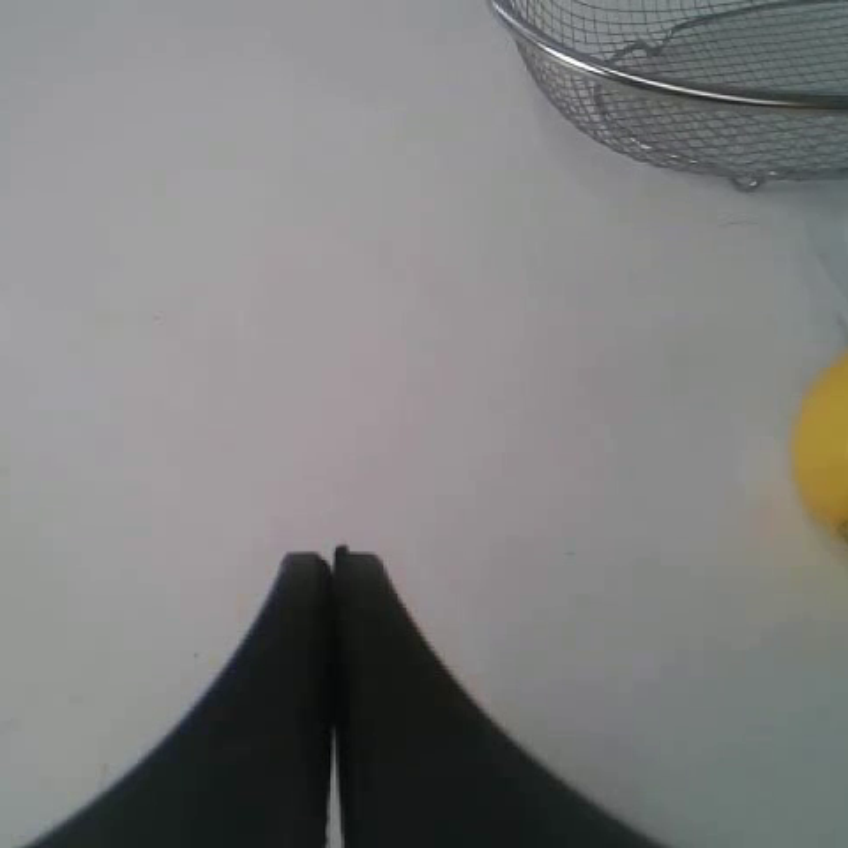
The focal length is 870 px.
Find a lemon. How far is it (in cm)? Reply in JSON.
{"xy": [845, 442], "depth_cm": 20.5}
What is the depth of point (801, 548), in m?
0.230
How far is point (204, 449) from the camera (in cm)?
27.3
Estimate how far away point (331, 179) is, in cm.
36.7
